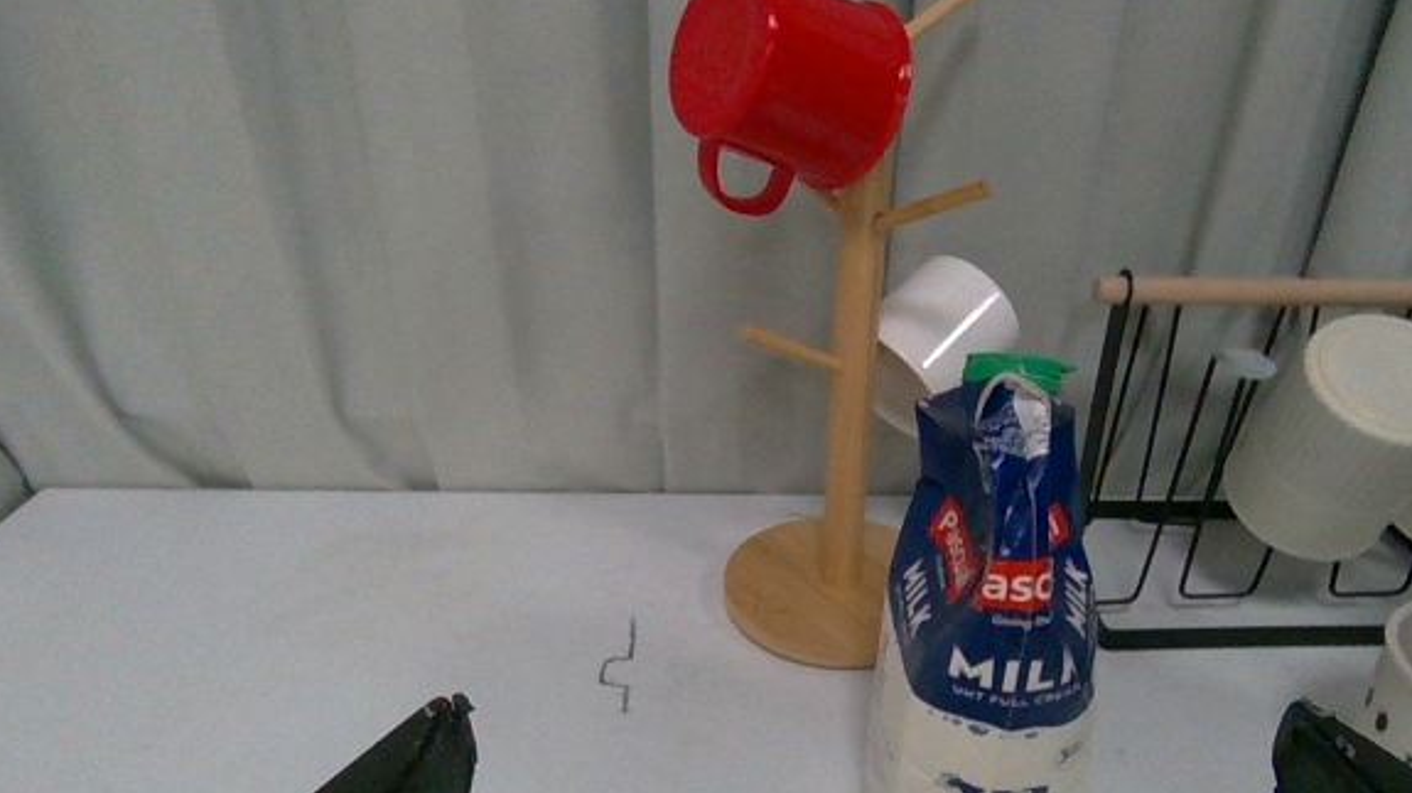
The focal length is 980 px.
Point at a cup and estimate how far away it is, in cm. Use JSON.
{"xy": [791, 74], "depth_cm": 34.5}
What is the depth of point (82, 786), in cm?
42.0
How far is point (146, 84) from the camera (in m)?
0.457
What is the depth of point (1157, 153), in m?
0.505
